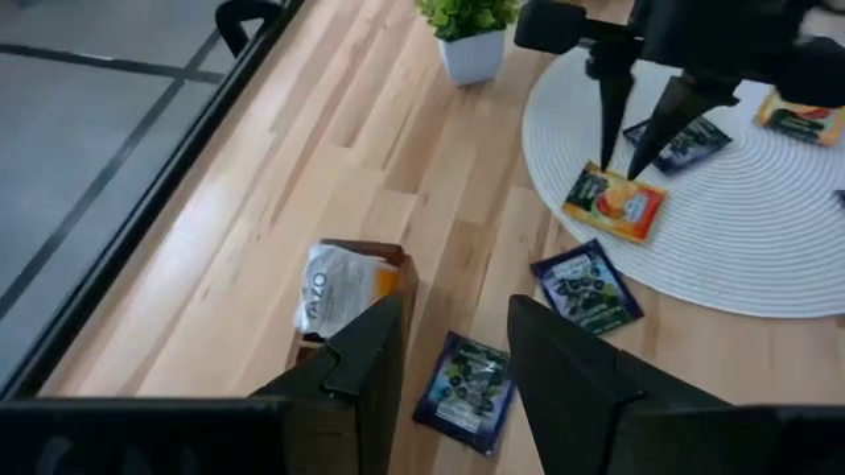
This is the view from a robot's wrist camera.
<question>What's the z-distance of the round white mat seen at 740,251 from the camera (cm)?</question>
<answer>35.8 cm</answer>
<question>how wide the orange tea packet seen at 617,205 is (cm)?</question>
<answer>7.6 cm</answer>
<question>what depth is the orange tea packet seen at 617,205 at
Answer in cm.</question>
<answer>39.5 cm</answer>
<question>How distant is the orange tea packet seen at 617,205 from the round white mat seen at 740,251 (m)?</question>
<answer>0.105 m</answer>
